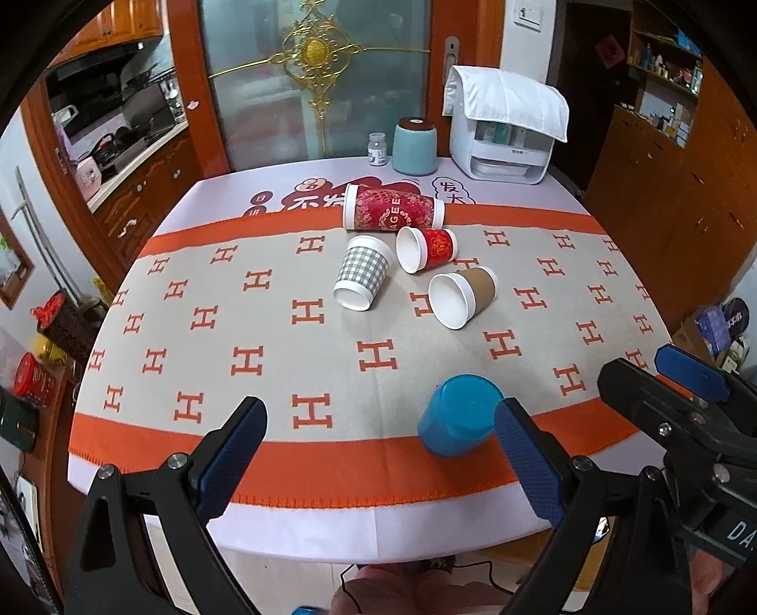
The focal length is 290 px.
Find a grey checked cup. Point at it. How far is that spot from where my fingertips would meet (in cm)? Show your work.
Where the fingertips would meet: pixel (376, 396), depth ≈ 13.1 cm
Grey checked cup: pixel (361, 278), depth ≈ 36.9 cm
Ahead = object depth - fingertip depth = 36.9 - 13.1 = 23.8 cm
Right of the fingertips ≈ -1.9 cm
Down from the fingertips ≈ -8.8 cm
Total distance = √(ahead² + right² + down²) = √(23.8² + (-1.9)² + (-8.8)²) = 25.4 cm
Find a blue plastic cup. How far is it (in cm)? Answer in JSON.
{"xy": [457, 415], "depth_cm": 22.3}
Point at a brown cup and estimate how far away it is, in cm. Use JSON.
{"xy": [462, 297], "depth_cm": 35.5}
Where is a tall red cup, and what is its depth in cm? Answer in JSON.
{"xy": [392, 208], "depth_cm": 45.6}
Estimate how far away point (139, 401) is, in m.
0.312
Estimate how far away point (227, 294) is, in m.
0.428
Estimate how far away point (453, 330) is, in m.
0.387
